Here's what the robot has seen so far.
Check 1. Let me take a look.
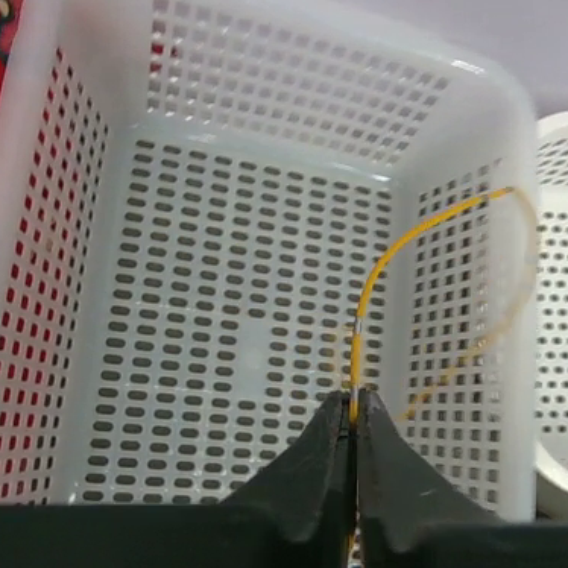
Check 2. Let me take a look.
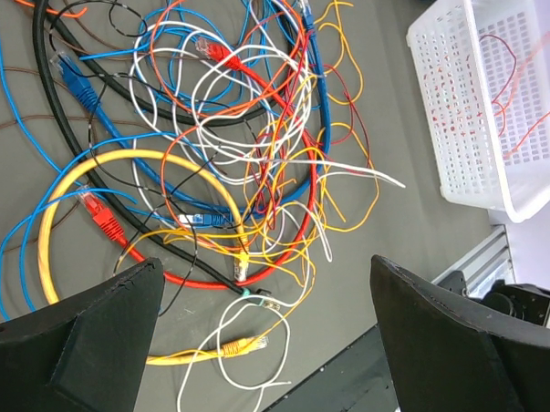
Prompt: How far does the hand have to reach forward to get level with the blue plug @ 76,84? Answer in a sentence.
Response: The forward offset of the blue plug @ 76,84 from the gripper's fingertips along the approach axis is 15.3 cm.

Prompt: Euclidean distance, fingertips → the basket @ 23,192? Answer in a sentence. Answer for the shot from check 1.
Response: The gap from the gripper tips to the basket @ 23,192 is around 18.6 cm.

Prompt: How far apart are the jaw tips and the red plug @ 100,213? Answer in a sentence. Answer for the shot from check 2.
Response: The distance separating the red plug @ 100,213 from the fingertips is 16.0 cm.

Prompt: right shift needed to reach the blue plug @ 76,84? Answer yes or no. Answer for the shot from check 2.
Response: no

